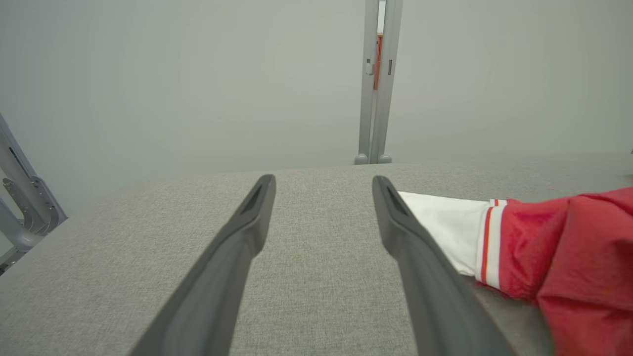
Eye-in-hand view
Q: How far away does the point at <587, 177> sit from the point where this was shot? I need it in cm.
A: The camera is separated from the point at <587, 177> by 34.9 centimetres.
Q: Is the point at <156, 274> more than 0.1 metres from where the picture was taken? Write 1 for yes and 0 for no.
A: 1
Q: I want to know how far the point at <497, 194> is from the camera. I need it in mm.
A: Looking through the camera, the point at <497, 194> is about 313 millimetres away.
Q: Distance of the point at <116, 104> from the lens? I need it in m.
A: From the lens, the point at <116, 104> is about 0.616 metres away.
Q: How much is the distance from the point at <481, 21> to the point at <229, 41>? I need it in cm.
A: A string stretched from the point at <481, 21> to the point at <229, 41> would measure 59.7 centimetres.
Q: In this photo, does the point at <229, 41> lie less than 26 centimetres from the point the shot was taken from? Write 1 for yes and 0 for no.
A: 0
